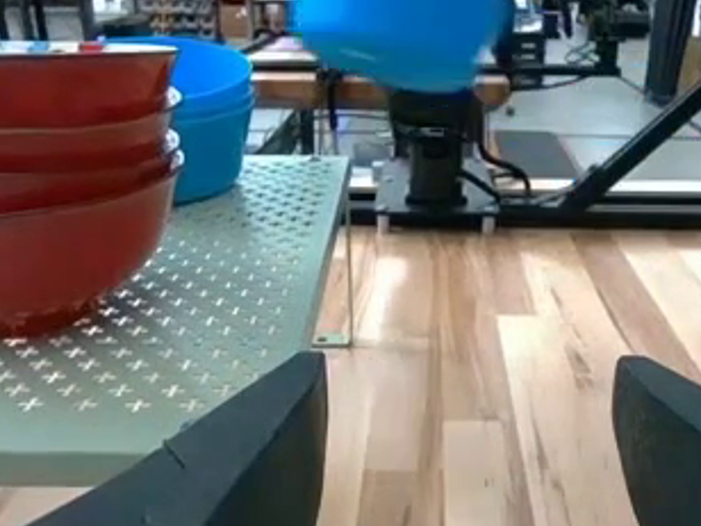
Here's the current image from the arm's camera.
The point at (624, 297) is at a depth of 59.8cm.
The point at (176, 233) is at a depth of 36.8cm.
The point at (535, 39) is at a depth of 221.1cm.
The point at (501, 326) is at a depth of 55.8cm.
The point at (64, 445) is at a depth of 20.8cm.
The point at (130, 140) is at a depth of 23.6cm.
